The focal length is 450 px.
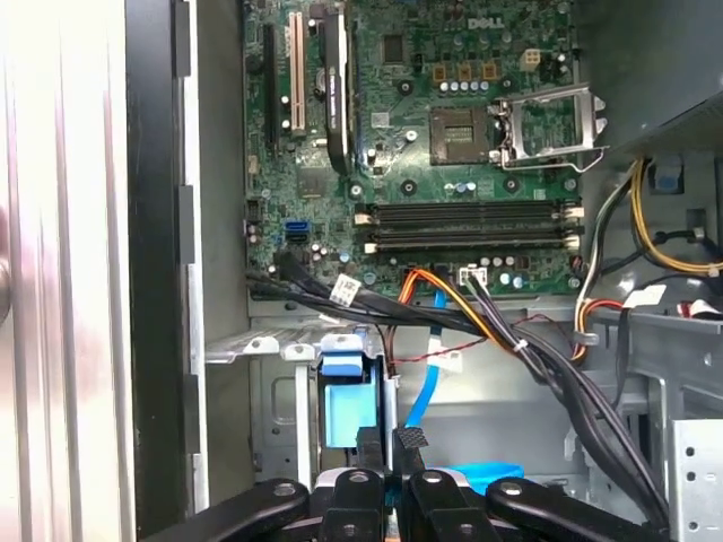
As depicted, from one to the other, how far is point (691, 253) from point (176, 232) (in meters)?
0.36

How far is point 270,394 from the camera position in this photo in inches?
13.64

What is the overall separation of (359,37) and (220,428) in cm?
29.2

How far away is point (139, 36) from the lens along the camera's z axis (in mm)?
176

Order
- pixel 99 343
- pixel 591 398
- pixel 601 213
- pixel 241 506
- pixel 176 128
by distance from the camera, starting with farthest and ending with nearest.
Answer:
pixel 99 343 > pixel 601 213 > pixel 591 398 > pixel 176 128 > pixel 241 506

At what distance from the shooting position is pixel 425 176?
0.33m

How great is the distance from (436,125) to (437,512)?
0.29 meters

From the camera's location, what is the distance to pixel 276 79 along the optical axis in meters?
0.33

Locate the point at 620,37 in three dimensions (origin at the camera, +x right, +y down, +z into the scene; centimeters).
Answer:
(16.7, -15.2, 28.2)

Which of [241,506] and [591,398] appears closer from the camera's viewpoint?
[241,506]

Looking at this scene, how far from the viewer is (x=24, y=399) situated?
356mm

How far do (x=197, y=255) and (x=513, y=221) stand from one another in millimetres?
225

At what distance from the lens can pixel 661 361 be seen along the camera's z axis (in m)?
0.24

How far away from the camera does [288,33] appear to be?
332mm

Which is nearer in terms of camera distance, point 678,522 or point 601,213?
point 678,522

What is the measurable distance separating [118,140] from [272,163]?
0.14 meters

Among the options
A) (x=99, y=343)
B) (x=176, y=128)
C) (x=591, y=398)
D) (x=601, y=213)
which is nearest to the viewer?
(x=176, y=128)

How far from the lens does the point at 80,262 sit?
1.171 ft

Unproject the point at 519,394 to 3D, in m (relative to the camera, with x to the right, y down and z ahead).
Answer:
(0.124, 0.092, 0.345)

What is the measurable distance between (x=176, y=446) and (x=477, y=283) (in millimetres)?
201

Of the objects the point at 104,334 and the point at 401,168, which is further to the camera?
the point at 104,334

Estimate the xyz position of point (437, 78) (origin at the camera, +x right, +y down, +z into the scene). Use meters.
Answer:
(0.058, -0.146, 0.329)

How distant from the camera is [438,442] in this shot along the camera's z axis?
0.34 meters
